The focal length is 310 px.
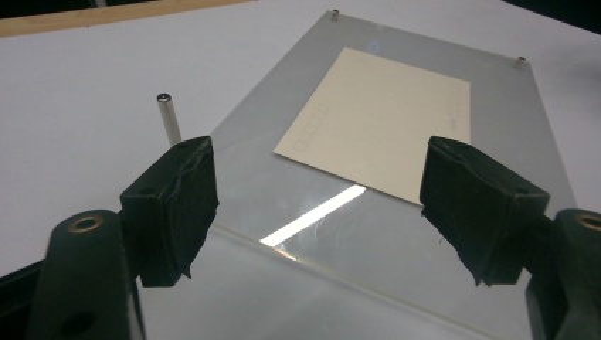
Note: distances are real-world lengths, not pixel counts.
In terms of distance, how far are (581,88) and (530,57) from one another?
7.2 centimetres

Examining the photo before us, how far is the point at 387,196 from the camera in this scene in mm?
196

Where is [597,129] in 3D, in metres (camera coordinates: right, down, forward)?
(0.270, -0.037, 0.278)

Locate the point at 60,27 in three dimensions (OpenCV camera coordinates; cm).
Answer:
(-26.8, -15.9, 34.0)

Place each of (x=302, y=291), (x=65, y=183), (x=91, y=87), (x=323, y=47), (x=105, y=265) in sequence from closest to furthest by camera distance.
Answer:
1. (x=105, y=265)
2. (x=302, y=291)
3. (x=65, y=183)
4. (x=91, y=87)
5. (x=323, y=47)

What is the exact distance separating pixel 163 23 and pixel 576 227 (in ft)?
1.26

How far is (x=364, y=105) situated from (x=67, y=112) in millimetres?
228

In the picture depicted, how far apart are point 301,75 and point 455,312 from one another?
223 mm

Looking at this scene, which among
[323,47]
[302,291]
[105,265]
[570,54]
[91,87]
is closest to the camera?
[105,265]

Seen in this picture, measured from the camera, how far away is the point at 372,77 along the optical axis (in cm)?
30.0

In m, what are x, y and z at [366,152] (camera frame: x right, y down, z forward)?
(0.047, -0.013, 0.222)

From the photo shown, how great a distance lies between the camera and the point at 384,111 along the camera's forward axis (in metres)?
0.26

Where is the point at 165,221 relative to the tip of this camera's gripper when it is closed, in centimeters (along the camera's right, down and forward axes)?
(-3.6, 1.7, -3.7)

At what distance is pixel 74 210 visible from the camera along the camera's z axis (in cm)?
16.6

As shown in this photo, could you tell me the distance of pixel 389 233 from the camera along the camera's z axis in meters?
0.18

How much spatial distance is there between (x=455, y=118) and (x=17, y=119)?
333mm

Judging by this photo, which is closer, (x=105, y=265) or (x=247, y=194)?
(x=105, y=265)

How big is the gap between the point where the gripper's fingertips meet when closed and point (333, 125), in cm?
13.7

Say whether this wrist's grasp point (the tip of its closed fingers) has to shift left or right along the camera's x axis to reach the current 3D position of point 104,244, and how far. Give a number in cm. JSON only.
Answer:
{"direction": "left", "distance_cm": 4.5}

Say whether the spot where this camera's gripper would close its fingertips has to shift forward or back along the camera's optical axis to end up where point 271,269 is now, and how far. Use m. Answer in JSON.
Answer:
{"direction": "forward", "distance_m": 0.047}

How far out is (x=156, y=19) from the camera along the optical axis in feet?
1.13

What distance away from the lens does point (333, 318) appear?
14.1 centimetres

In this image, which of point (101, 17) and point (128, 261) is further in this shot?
point (101, 17)

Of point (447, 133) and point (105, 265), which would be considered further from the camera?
point (447, 133)

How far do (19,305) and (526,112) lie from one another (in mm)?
358

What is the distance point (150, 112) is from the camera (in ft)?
0.75

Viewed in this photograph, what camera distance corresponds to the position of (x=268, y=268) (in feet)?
0.51
